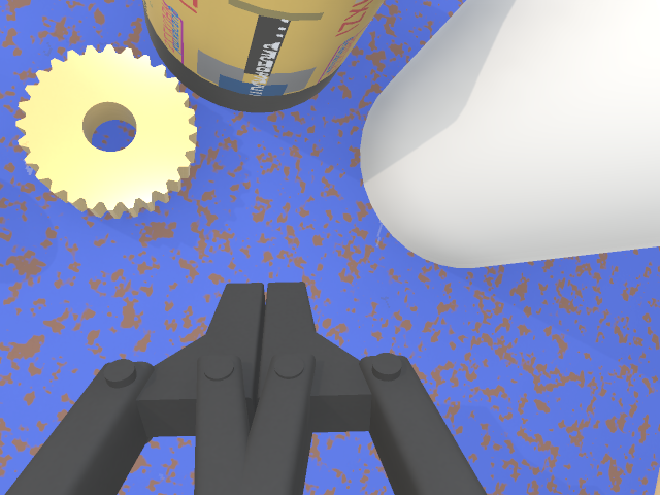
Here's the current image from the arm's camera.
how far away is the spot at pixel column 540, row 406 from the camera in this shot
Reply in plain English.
The distance from the camera to the spot at pixel column 540, row 406 is 7.4 inches.
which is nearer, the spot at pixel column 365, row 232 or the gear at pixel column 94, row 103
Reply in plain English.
Between the gear at pixel column 94, row 103 and the spot at pixel column 365, row 232, the nearer to the camera turns out to be the gear at pixel column 94, row 103.
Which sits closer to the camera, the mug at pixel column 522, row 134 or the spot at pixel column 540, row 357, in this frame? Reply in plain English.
In the depth comparison of the mug at pixel column 522, row 134 and the spot at pixel column 540, row 357, the closer one is the mug at pixel column 522, row 134.
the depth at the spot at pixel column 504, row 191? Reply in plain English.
In this image, the depth of the spot at pixel column 504, row 191 is roughly 4.5 inches.
